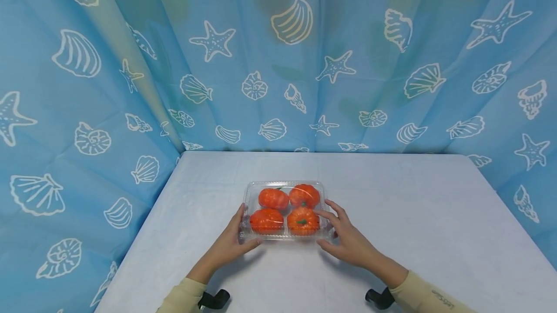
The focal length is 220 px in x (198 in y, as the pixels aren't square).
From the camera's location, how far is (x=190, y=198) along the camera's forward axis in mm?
665

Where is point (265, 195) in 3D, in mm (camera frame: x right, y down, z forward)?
(-22, 112, 569)

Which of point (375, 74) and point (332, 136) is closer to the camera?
point (375, 74)

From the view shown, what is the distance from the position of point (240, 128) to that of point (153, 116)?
277mm

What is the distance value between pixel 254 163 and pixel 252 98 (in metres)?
0.258

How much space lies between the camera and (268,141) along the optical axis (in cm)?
76.6

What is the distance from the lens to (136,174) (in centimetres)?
62.1

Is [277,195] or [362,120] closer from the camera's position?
[277,195]

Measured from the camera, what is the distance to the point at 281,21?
0.468 metres

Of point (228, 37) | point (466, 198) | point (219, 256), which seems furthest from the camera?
point (466, 198)

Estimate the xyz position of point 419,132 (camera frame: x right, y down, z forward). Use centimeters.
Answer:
(46.3, -8.8, 68.3)

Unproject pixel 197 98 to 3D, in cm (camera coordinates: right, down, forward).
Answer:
(-22.0, -18.8, 62.6)

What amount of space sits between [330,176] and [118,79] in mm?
668

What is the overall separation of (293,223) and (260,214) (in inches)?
3.43

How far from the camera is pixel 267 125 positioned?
70.9 cm

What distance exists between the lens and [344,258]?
431 millimetres

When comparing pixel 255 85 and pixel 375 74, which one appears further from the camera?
pixel 255 85

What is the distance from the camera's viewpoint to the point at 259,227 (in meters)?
0.517

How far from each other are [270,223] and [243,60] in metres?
0.453

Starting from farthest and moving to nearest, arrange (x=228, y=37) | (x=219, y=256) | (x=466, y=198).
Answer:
1. (x=466, y=198)
2. (x=228, y=37)
3. (x=219, y=256)

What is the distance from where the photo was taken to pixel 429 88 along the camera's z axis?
0.566m

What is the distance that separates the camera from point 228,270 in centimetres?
51.0

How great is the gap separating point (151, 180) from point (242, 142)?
317 millimetres
